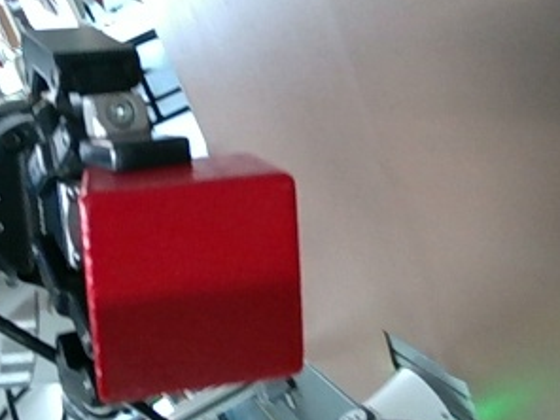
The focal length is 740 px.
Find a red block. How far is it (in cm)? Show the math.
Location: (190, 245)
Edge pixels: (182, 166), (206, 384)
Size in pixels = sqrt((206 - 182)^2 + (384 - 166)^2) = 219 px
True size ≈ 6.4 cm
Distance = focal length * true size / size in pixels = 740 * 6.4 / 219 = 21.6 cm
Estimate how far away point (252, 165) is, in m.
0.215
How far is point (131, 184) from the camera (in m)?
0.208
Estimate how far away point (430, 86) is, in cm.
69.3
